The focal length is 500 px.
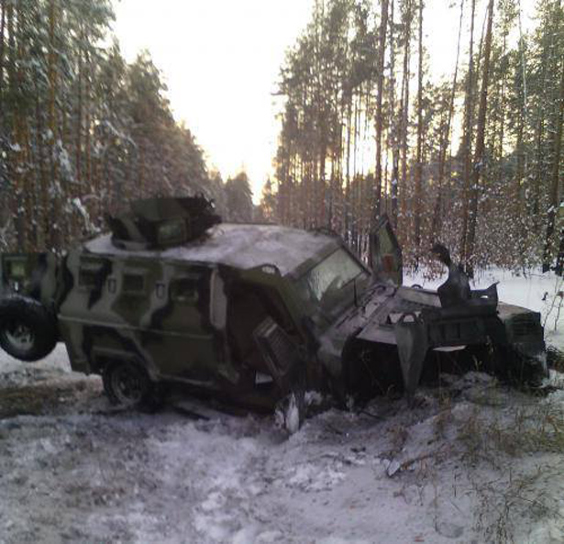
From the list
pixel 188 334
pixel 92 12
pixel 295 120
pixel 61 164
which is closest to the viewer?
pixel 188 334

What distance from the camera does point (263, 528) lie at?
3.24 meters

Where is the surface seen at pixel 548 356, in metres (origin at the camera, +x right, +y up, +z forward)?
(2.77, -0.88, 5.16)

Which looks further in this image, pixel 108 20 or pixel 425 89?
pixel 425 89

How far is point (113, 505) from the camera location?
139 inches

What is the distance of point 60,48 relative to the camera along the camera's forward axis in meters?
13.7

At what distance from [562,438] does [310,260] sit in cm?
285

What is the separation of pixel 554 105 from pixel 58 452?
82.5ft

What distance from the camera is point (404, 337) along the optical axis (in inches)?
158

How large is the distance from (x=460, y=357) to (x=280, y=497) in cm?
236

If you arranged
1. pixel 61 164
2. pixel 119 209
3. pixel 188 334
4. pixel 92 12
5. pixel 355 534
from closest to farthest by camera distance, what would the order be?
pixel 355 534
pixel 188 334
pixel 61 164
pixel 92 12
pixel 119 209

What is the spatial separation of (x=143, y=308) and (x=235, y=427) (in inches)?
60.6

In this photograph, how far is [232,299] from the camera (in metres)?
4.92

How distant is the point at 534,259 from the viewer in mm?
15914

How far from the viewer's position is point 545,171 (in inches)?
1023

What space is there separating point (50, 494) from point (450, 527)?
9.04ft

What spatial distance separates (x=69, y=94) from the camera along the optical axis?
1582cm

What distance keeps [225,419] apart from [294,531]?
213 centimetres

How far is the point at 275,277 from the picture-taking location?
4.57m

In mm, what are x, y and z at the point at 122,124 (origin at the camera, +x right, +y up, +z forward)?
(-7635, 7064, 23797)

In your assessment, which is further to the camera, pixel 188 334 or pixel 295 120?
pixel 295 120

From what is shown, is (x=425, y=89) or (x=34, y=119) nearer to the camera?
(x=34, y=119)

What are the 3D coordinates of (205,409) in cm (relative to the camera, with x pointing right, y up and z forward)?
(-83, -151, 545)
